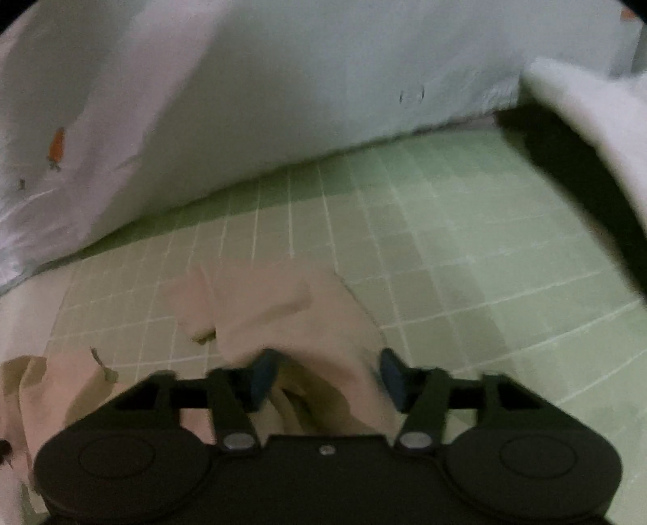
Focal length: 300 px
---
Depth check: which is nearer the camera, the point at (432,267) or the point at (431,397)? point at (431,397)
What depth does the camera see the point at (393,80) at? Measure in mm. 256
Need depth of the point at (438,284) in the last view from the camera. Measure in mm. 203
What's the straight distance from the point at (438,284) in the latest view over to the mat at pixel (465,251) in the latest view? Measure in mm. 42
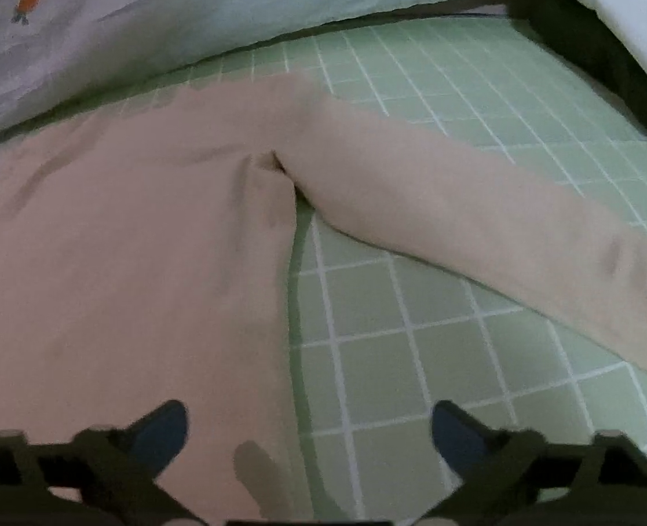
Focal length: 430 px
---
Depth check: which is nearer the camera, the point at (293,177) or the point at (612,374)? point at (612,374)
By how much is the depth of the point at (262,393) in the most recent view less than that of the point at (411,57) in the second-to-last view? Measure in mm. 45
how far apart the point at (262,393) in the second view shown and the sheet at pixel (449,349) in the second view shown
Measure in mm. 92
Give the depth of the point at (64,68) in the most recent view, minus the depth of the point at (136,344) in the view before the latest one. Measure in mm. 175
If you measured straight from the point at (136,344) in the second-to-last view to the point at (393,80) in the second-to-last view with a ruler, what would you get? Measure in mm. 353
